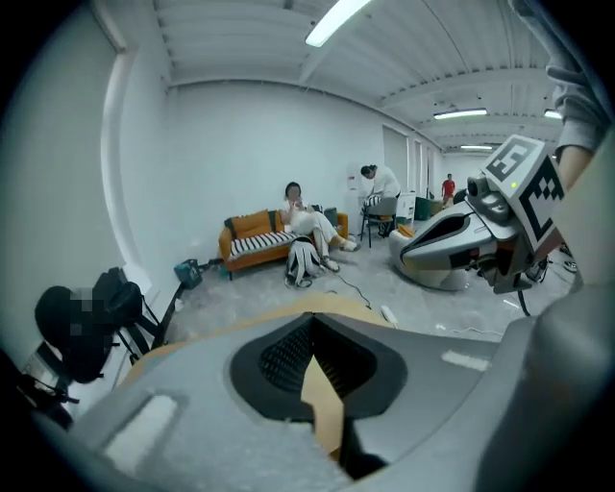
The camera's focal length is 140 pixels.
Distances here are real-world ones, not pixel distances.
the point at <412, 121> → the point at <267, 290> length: 17.2 ft.
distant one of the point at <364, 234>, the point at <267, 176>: The point at <364, 234>.
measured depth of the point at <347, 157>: 8.1 ft.
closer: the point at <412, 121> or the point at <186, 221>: The point at <186, 221>.
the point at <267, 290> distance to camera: 4.7 ft.
